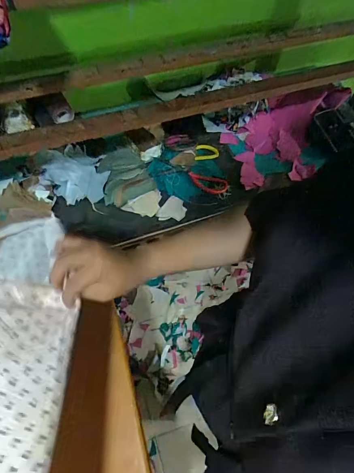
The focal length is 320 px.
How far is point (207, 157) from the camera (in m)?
0.881
